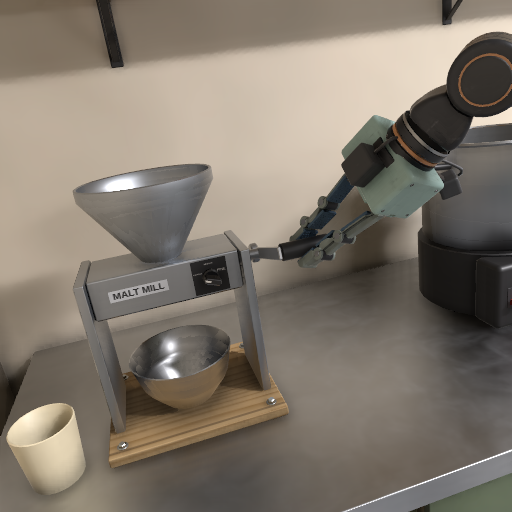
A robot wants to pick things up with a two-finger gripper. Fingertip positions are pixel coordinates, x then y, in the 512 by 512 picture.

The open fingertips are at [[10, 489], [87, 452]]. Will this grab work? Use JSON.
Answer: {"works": false, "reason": "slips"}

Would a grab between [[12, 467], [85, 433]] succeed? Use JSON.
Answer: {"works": true}

